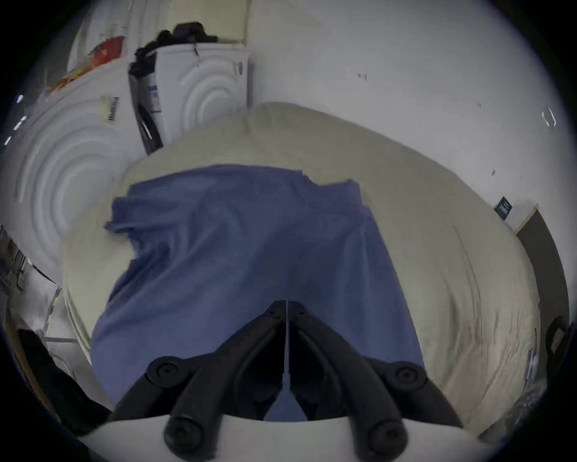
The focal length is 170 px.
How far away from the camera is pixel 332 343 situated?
64 millimetres

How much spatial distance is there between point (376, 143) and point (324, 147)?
11.88 inches

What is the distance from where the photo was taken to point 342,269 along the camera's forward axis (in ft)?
0.647

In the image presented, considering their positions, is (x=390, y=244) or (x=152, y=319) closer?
(x=152, y=319)

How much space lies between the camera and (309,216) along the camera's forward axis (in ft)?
0.788

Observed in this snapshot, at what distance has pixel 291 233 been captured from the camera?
220 mm

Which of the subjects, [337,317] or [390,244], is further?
[390,244]

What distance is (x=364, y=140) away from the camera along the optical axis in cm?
52.7

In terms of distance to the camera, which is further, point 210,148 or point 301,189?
point 210,148

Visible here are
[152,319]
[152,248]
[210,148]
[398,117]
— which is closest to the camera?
[152,319]

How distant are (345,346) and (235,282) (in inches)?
5.57

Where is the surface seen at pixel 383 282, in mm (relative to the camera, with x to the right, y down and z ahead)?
(119, 65, 189)

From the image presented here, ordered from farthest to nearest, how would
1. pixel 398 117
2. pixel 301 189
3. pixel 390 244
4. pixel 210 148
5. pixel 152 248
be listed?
pixel 398 117
pixel 210 148
pixel 301 189
pixel 390 244
pixel 152 248

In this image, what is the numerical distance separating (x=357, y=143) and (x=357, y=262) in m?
0.443

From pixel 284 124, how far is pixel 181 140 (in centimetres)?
32.8

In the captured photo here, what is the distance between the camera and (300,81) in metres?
0.703

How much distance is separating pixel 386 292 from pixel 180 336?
0.242m

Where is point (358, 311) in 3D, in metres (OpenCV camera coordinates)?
(0.077, 0.088, 0.167)

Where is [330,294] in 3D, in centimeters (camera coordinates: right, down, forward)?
(4.6, 6.9, 17.7)

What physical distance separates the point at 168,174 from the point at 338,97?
0.894 metres

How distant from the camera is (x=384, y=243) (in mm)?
228

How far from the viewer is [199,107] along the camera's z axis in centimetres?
51.7

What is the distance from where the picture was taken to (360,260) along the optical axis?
206mm
